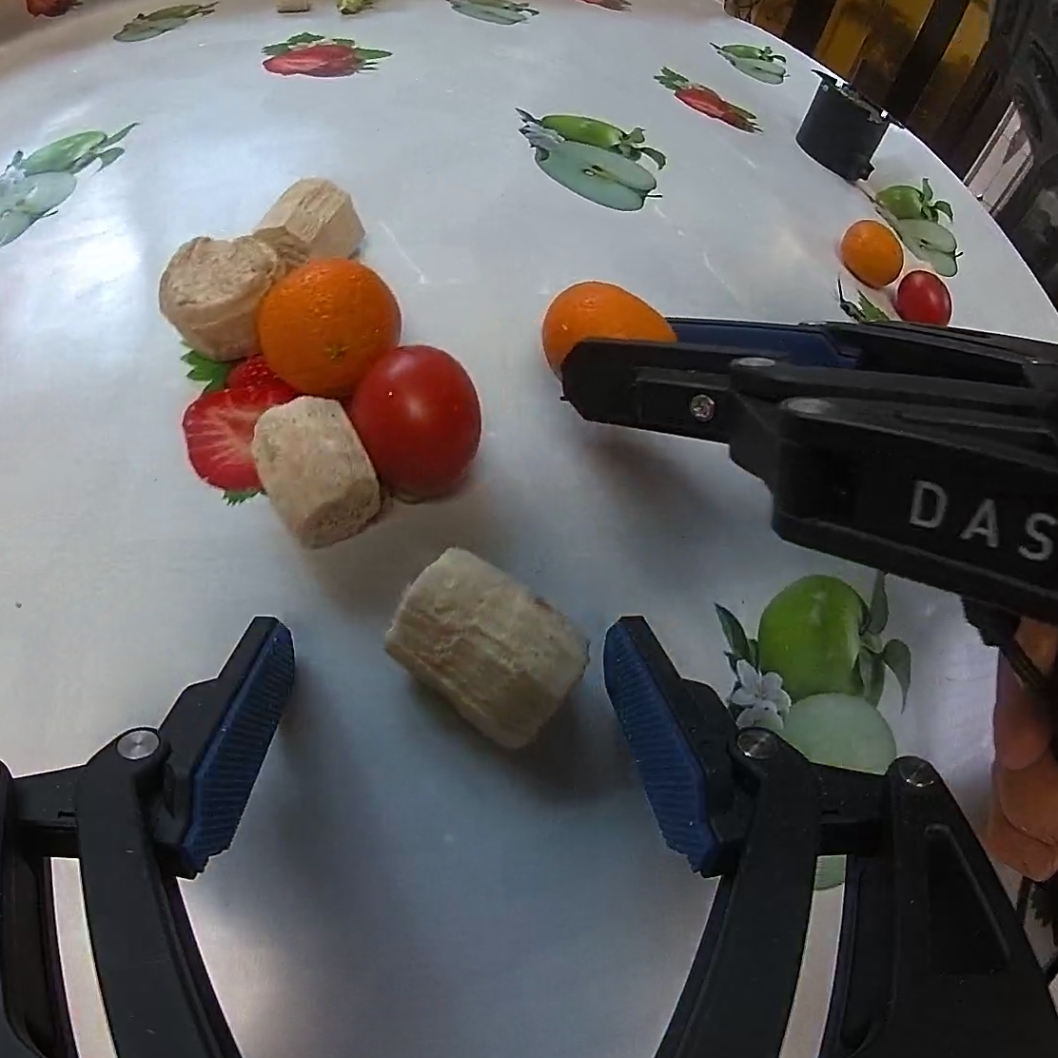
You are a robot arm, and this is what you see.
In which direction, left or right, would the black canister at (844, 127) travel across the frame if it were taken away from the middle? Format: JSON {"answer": "right"}
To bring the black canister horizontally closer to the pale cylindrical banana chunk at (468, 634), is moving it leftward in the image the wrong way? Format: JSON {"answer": "no"}
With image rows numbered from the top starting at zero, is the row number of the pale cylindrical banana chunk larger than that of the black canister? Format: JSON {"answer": "yes"}
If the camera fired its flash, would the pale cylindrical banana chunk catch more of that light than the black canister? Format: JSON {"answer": "yes"}
